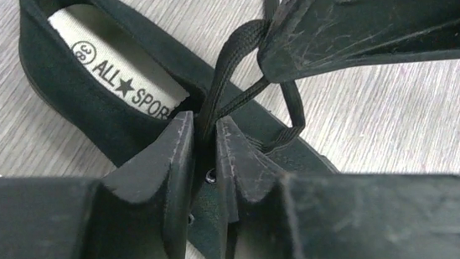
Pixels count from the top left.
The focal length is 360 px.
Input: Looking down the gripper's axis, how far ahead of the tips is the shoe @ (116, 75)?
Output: Around 4.1 cm.
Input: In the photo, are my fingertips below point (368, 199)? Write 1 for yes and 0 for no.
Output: 0.
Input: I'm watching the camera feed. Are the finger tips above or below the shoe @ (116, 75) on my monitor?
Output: Below.
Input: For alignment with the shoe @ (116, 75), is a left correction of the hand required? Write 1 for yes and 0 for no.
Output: 1
